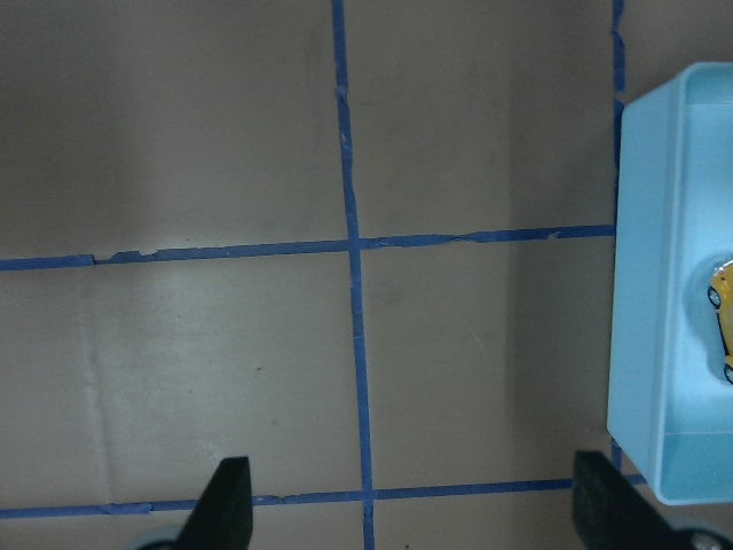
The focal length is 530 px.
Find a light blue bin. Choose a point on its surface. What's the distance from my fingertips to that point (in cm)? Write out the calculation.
Where the fingertips would meet: pixel (408, 466), depth ≈ 16.0 cm
Light blue bin: pixel (665, 157), depth ≈ 38.2 cm
Forward = object depth − fingertip depth = 38.2 − 16.0 = 22.2 cm
Right of the fingertips ≈ 20.2 cm
Down from the fingertips ≈ -14.2 cm
Straight-line distance = √(forward² + right² + down²) = √(22.2² + 20.2² + (-14.2)²) = 33.2 cm
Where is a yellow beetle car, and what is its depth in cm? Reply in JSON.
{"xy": [716, 295], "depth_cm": 47.3}
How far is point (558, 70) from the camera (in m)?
0.450
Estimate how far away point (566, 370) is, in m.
0.489
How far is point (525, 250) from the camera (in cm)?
47.3
